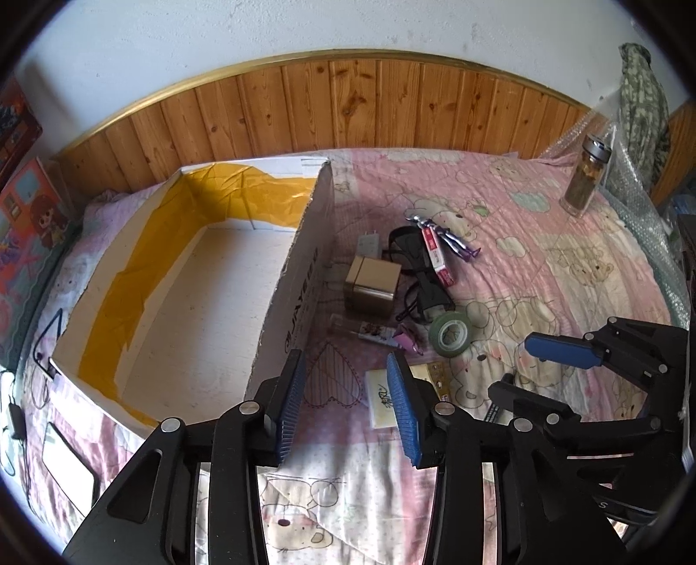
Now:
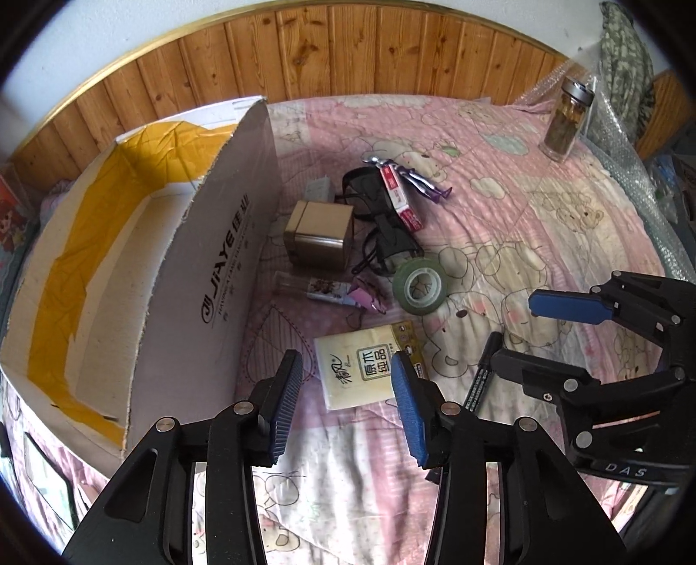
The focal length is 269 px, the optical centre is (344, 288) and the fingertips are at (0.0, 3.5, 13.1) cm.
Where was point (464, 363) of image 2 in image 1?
[480, 398]
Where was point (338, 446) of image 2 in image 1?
[376, 459]
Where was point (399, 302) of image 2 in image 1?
[433, 346]
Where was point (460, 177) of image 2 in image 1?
[488, 237]
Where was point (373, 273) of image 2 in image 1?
[413, 321]
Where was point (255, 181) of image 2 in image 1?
[322, 236]
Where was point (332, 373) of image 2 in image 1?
[379, 400]
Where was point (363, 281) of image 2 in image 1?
[405, 328]
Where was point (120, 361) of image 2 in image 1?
[176, 374]
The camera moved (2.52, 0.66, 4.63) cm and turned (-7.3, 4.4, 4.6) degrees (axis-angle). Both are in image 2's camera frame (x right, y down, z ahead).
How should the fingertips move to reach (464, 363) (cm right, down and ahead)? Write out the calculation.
Match in image 1: (480, 398)
Lens distortion: too large to triangulate
Depth by eye ≈ 18.3 cm
Right of the camera ≈ 9.1 cm
Down from the camera ≈ 5.7 cm
From the fingertips = (right, down, depth) - fingertips = (9.1, 5.7, 18.3) - (0.0, 3.5, 13.1) = (9.1, 2.2, 5.2) cm
If I closed now, would that point be between the fingertips? no
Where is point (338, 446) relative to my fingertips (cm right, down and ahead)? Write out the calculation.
Match in image 1: (376, 459)
Lens distortion: too large to triangulate
Depth by eye ≈ 15.6 cm
Right of the camera ≈ -0.4 cm
Down from the camera ≈ 10.5 cm
From the fingertips = (right, down, depth) - fingertips = (-0.4, 10.5, 15.6) - (0.0, 3.5, 13.1) = (-0.4, 7.0, 2.5) cm
If I closed now, would that point be between the fingertips? no
